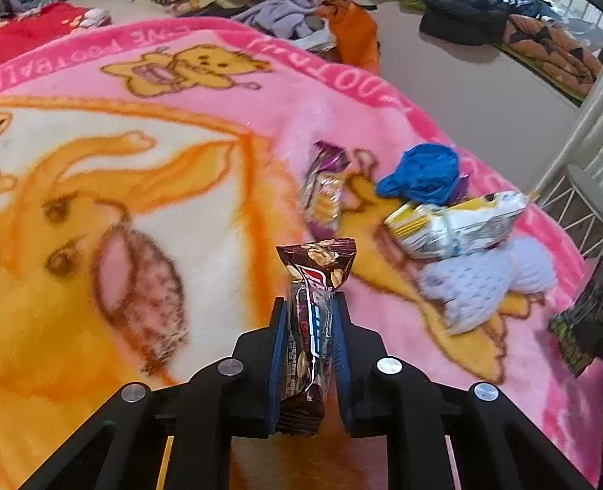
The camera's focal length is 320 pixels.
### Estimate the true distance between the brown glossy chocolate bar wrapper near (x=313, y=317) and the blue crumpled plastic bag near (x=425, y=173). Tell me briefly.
Close to 16.2 centimetres.

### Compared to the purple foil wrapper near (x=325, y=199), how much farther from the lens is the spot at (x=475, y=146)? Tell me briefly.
About 114.5 centimetres further away.

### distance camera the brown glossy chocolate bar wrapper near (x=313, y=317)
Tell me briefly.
About 10.9 centimetres from the camera.

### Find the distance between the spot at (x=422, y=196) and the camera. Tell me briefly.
Approximately 21.3 centimetres.

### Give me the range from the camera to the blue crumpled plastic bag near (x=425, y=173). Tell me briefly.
About 21.9 centimetres.

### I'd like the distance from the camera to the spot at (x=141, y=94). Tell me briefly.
Depth: 27.6 centimetres.

